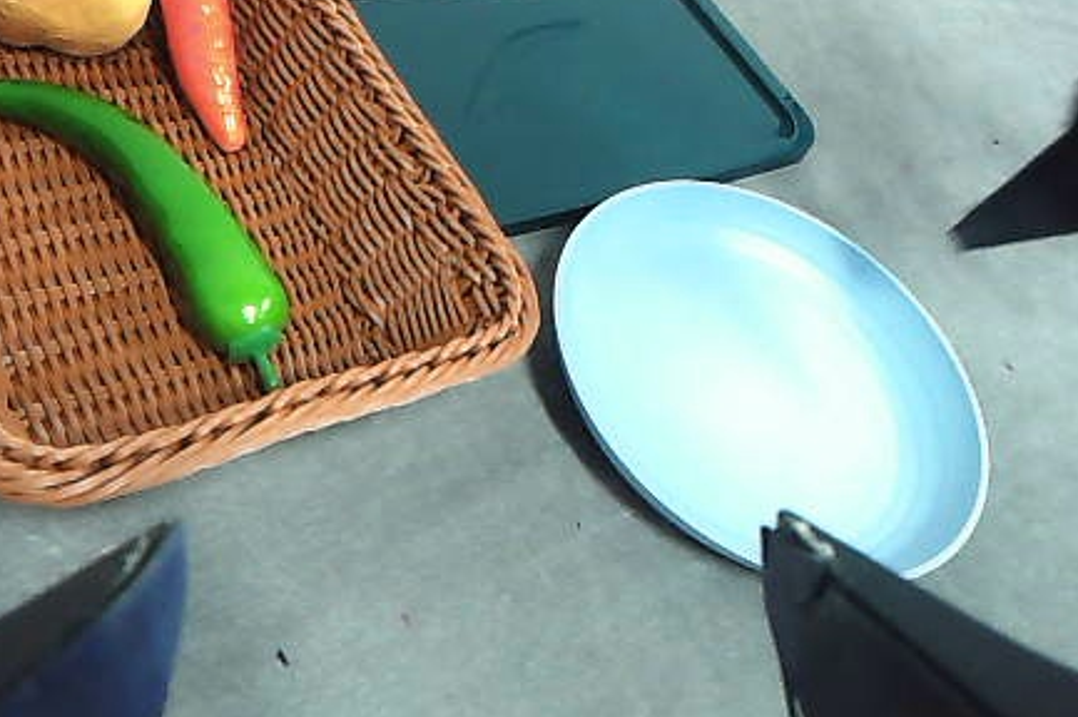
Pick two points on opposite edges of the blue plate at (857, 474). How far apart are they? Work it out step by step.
Actual span ≈ 20.0 cm
Opposite edges: (593, 212), (945, 564)
Span in the image = sqrt((945 - 593)^2 + (564 - 212)^2) = 498 px
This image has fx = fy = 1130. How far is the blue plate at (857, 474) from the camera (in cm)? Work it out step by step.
Depth = focal length * actual span / span in the image = 1130 * 20.0 / 498 = 45.4 cm
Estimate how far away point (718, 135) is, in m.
0.587
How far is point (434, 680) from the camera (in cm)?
36.3
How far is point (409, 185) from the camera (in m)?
0.417
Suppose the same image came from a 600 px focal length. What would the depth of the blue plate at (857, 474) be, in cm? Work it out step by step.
Depth = focal length * actual span / span in the image = 600 * 20.0 / 498 = 24.1 cm
